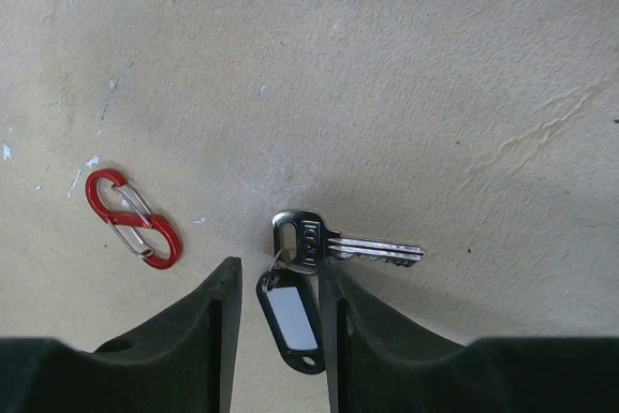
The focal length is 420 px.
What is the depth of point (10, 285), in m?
0.240
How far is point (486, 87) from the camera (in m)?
0.113
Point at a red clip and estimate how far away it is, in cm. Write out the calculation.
Pixel: (141, 218)
Edge pixels: (89, 175), (175, 262)
Size in pixels = sqrt((175 - 89)**2 + (262 - 175)**2) = 122 px
Physical size ~ 5.1 cm
Depth = focal length * physical size / size in pixels = 420 * 5.1 / 122 = 17.6 cm
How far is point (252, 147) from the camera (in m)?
0.147
